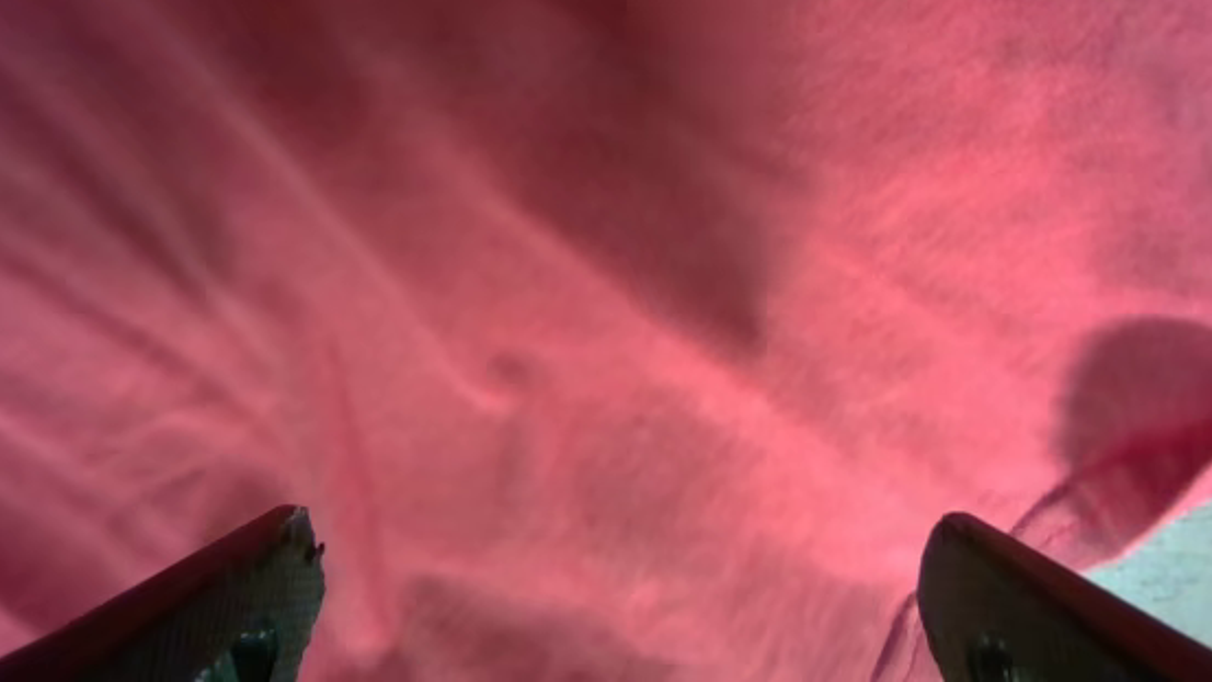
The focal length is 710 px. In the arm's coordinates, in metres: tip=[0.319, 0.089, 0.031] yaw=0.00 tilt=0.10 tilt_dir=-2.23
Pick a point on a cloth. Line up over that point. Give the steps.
Cloth: at (627, 268)
Spot straight below the gripper: (635, 358)
Offset right in the image ≈ -0.001 m
Offset up in the image ≈ 0.019 m
Image right, in the arm's axes = (cos(yaw), sin(yaw)) = (cos(0.00), sin(0.00)) = (1.000, 0.000)
Image up, in the arm's axes = (-sin(yaw), cos(yaw)) = (0.000, 1.000)
Move = offset right × image right + offset up × image up = -0.001 × (1.000, 0.000) + 0.019 × (0.000, 1.000) = (-0.001, 0.019) m
Goal = tip + move = (0.319, 0.089) + (-0.001, 0.019) = (0.318, 0.108) m
Distance to move = √((-0.001)² + 0.019²) = 0.019 m
Already lined up (within 0.02 m)? 0.019 < 0.02, so yes
